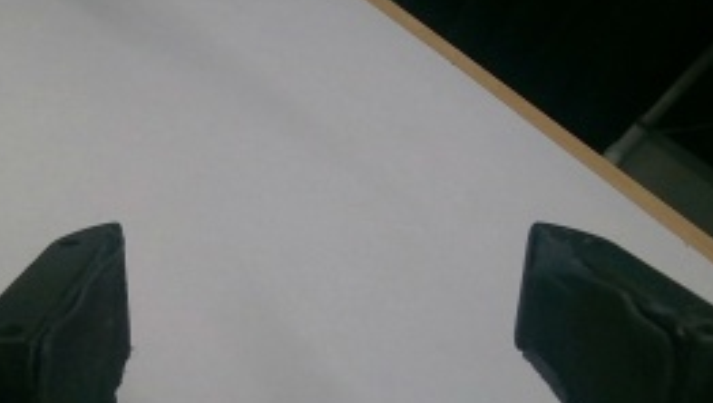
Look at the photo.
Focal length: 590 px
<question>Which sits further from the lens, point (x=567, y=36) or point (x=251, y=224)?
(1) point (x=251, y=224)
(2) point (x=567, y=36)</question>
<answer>(2) point (x=567, y=36)</answer>
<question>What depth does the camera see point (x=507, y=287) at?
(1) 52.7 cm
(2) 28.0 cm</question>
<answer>(2) 28.0 cm</answer>
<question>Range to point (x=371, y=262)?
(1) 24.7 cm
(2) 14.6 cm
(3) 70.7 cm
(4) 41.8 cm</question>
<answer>(1) 24.7 cm</answer>
